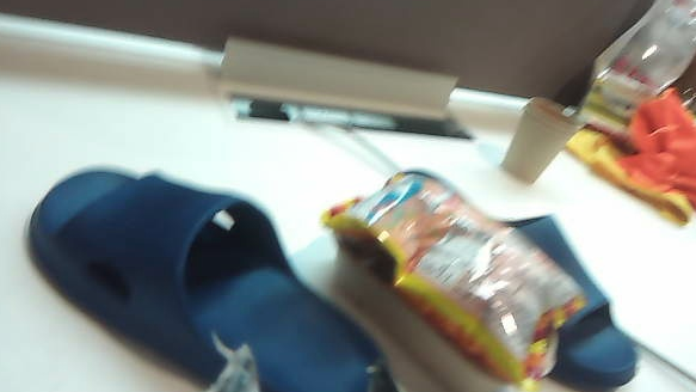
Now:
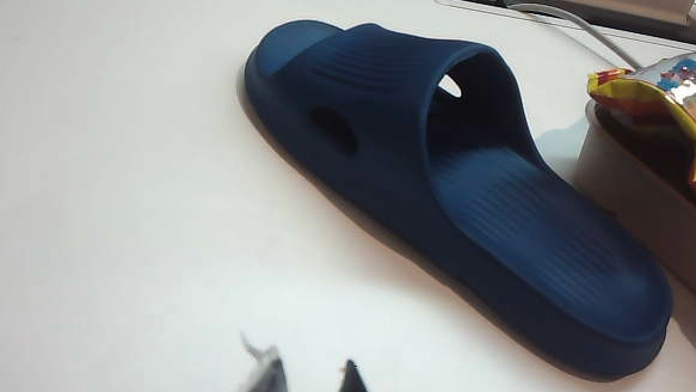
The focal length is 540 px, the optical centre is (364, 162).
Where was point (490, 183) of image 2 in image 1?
[251, 304]
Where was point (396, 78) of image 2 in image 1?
[161, 235]
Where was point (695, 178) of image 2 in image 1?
[397, 282]
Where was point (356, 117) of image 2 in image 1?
[128, 270]
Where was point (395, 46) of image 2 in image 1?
[163, 203]
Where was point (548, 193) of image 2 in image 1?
[299, 304]
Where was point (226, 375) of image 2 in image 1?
out of view
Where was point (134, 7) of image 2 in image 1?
out of view
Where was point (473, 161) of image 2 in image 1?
[239, 286]
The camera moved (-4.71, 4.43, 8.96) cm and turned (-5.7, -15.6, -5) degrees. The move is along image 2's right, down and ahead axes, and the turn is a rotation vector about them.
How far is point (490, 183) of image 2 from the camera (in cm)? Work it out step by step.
Same point in image 1: (251, 304)
Lens distortion: small
With the camera's turn undone = (251, 304) rotated by (5.7, 15.6, 5) degrees = (391, 242)
Parallax in x = 391 - 490 = -99 px
Pixels from centre = 391 - 364 = 27 px
Depth = (focal length * move right - pixels from centre * move ahead) / parallax = (540 * (-4.71) - 27 * 8.96) / (-99) = (-2543.4 - 241.92) / (-99) = -2785.32 / (-99) = 28.1 cm
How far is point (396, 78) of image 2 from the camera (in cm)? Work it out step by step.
Same point in image 1: (161, 235)
Lens distortion: small
With the camera's turn undone = (161, 235) rotated by (5.7, 15.6, 5) degrees = (315, 167)
Parallax in y = 167 - 78 = 89 px
Pixels from centre = 167 - 162 = 5 px
Depth = (focal length * move down - pixels from centre * move ahead) / parallax = (540 * 4.43 - 5 * 8.96) / 89 = (2392.2 - 44.8) / 89 = 2347.4 / 89 = 26.4 cm
